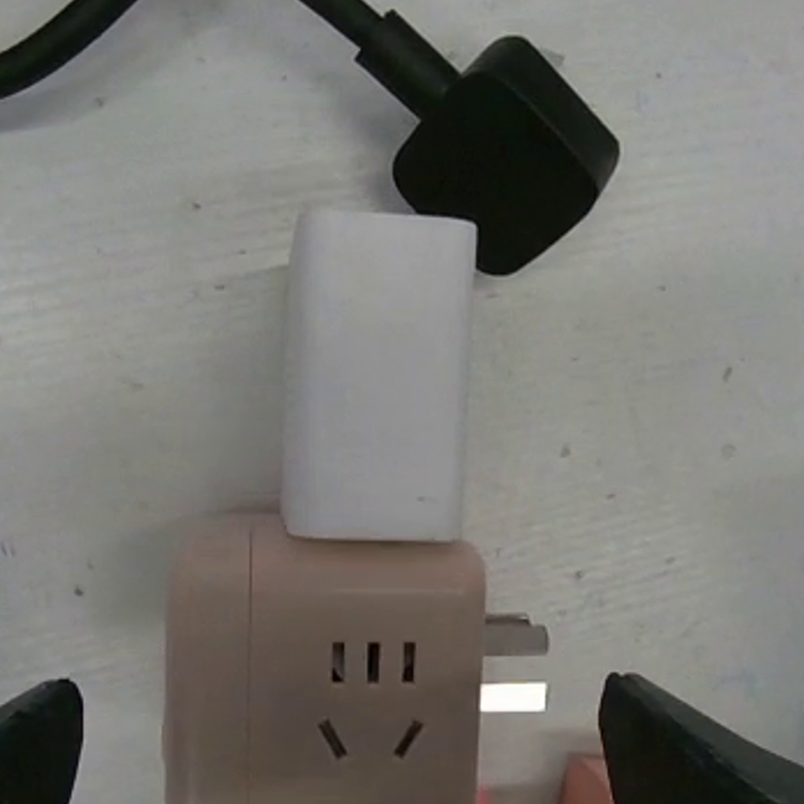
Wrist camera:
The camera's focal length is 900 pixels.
Using only one horizontal arrow key, which one, right or left, walks a crosshair from the black plug at (509, 155) onto the white plug at (382, 283)?
left
Which way do you tap the black plug at (509, 155), left or right in this view, to open the gap between it and the beige cube socket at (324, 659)?
right
